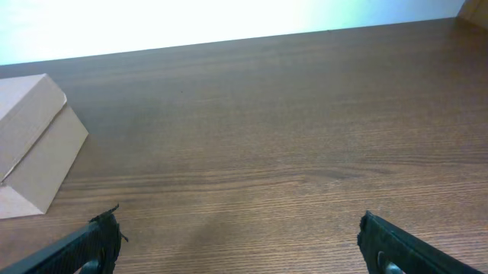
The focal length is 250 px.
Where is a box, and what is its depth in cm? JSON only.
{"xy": [43, 132], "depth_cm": 27.8}
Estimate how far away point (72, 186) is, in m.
0.295
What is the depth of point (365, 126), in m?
0.333
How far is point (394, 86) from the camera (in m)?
0.396
